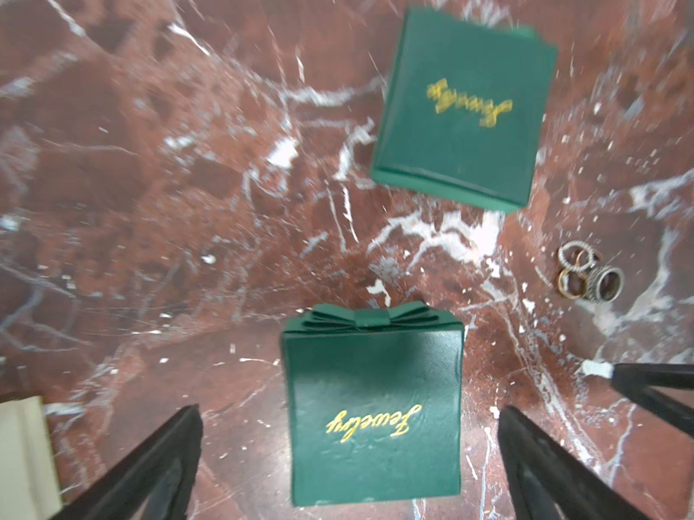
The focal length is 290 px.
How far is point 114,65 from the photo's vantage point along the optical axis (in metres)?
0.19

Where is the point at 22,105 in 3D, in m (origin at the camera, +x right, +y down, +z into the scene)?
(-0.203, -0.091, 0.185)

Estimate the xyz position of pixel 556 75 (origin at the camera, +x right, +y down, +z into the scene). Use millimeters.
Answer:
(140, -116, 192)

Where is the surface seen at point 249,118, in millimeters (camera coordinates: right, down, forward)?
(-62, -85, 188)

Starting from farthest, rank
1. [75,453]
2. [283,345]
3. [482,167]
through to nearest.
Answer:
[75,453]
[482,167]
[283,345]

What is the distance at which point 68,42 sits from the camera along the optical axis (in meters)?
0.19

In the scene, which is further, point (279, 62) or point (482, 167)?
point (279, 62)

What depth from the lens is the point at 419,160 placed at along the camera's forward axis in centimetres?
15.2

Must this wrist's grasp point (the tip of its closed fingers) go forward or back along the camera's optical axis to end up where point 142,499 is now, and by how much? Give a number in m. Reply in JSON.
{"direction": "back", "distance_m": 0.025}

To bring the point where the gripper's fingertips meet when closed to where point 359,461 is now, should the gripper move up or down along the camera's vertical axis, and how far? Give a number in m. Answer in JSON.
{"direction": "down", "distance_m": 0.041}

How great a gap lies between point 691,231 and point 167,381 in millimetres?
354

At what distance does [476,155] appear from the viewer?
15.2 centimetres

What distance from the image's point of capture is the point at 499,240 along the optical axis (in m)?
0.19

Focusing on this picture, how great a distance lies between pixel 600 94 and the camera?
19.2cm

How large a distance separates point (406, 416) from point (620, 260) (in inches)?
6.92

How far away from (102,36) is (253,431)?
25.3cm

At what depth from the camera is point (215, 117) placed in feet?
0.61

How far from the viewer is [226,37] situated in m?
0.19

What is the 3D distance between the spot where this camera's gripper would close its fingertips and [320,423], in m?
0.05

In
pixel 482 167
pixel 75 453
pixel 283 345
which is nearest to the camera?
pixel 283 345

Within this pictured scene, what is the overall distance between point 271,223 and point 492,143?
0.438ft

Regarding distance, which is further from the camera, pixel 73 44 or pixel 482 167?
pixel 73 44

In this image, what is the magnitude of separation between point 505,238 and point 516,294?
3.5cm

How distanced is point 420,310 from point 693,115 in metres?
0.23

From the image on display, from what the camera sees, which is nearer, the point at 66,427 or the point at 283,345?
the point at 283,345

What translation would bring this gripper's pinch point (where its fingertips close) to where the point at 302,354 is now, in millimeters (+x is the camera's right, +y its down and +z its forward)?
(-21, -11, 36)

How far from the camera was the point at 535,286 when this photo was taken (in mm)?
189
